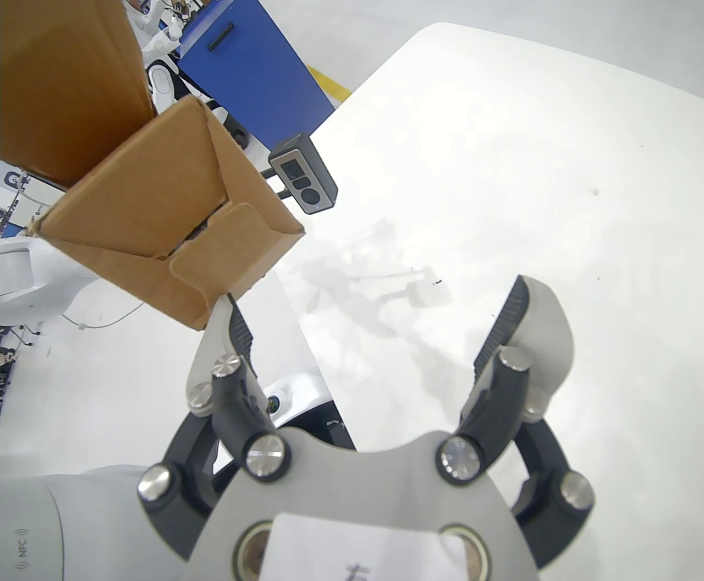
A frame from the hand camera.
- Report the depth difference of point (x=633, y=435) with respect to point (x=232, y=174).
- 4.0 inches
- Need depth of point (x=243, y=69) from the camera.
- 43.9 inches
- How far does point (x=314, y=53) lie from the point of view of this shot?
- 94.6 inches
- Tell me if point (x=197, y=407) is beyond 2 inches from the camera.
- yes
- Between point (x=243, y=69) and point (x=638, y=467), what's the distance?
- 64.4 inches
